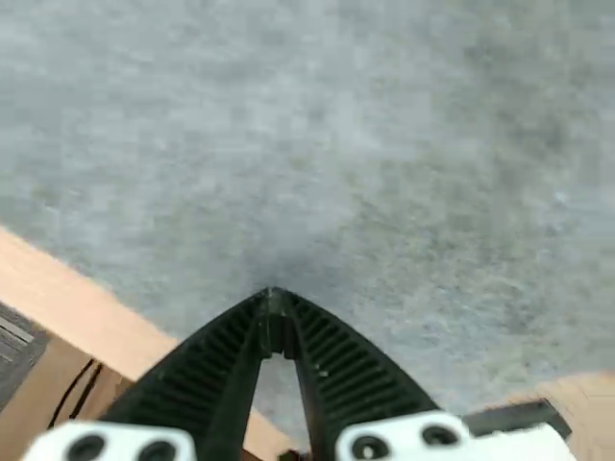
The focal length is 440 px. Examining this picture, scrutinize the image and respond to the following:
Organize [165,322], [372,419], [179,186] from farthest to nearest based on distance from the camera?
[165,322], [179,186], [372,419]

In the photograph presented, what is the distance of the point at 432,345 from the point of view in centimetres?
14.1

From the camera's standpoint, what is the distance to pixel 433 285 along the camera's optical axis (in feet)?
0.42

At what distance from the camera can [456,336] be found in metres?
0.14

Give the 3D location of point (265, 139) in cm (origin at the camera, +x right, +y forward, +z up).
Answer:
(-0.7, 10.2, 2.0)

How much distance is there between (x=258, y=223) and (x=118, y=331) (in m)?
0.06

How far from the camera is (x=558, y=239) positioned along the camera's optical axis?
4.67 inches

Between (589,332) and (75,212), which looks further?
(589,332)

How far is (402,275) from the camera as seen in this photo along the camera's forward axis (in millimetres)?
125

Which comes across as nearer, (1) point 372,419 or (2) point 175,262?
(1) point 372,419

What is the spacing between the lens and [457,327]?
136mm

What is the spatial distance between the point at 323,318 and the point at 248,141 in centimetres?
4.7

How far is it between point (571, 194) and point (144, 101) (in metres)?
0.11

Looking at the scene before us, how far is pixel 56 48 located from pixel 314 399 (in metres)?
0.09

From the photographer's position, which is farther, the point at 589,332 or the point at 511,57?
the point at 589,332

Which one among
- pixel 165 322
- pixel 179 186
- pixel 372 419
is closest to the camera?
pixel 372 419

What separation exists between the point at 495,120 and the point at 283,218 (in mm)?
55

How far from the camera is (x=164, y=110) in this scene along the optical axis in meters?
0.10

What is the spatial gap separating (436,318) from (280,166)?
0.228 feet

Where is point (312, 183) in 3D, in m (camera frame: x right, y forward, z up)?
(0.004, 0.109, 0.011)

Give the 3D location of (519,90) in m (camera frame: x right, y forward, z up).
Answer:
(0.049, 0.098, 0.030)

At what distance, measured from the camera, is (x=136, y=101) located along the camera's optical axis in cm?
9.7

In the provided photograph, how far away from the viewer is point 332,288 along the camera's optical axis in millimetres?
128
